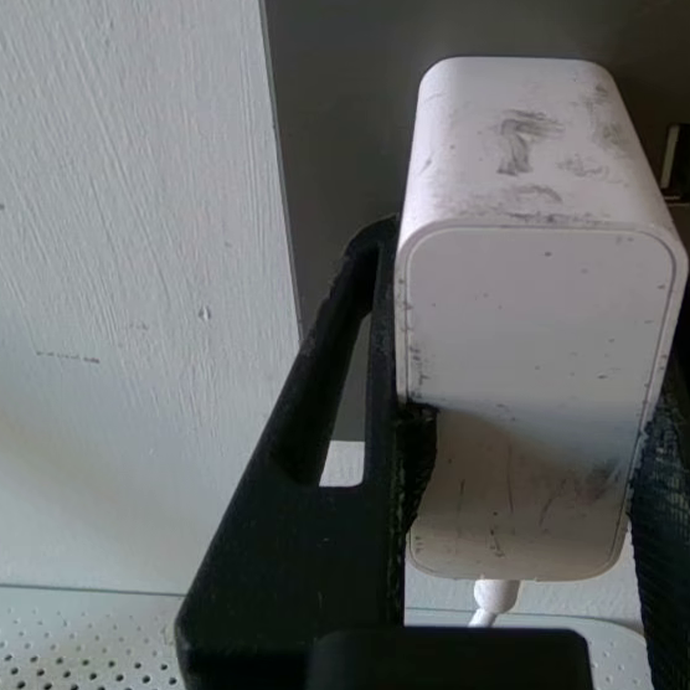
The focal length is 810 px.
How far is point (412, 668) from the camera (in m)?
0.06
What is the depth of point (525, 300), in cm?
8.9
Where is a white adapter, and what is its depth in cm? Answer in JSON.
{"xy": [542, 262], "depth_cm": 8.6}
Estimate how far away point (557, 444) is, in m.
0.10
